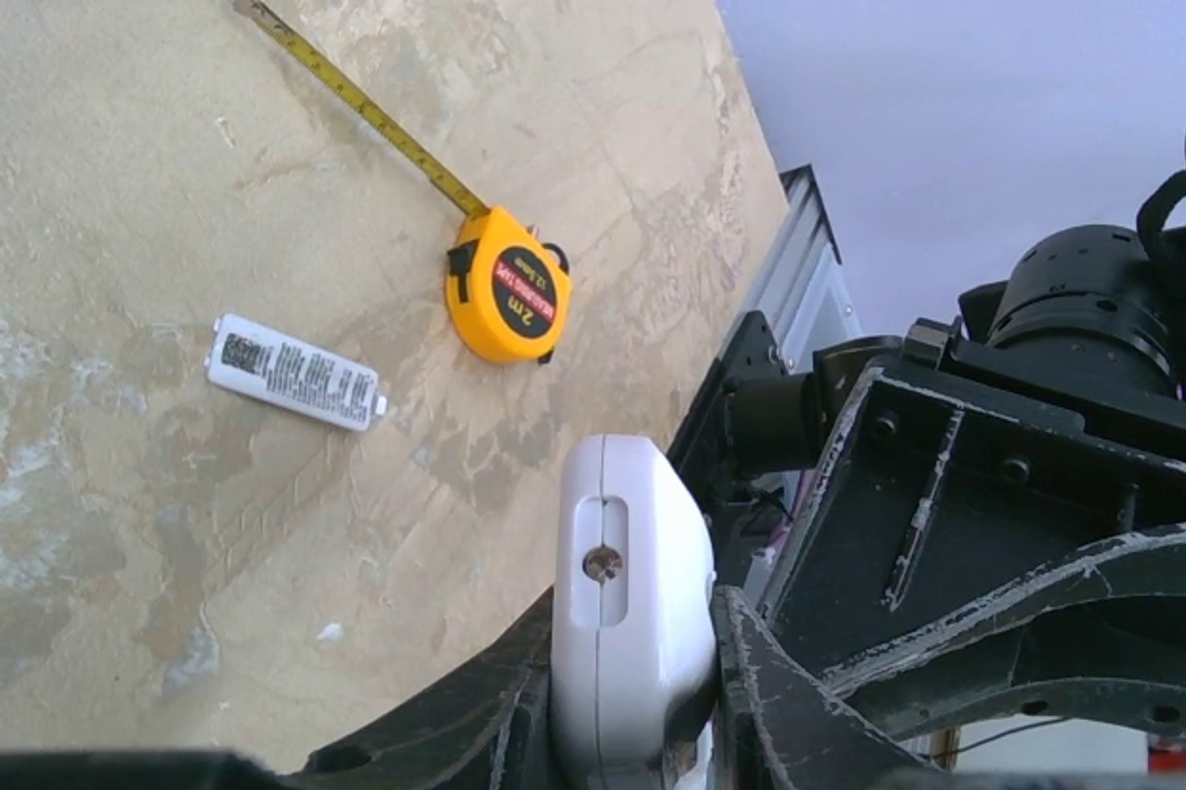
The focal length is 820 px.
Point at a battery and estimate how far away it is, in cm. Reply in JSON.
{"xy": [265, 366], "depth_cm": 26.6}
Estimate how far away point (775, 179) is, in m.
0.662
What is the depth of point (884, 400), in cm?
18.5
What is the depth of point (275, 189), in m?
0.277
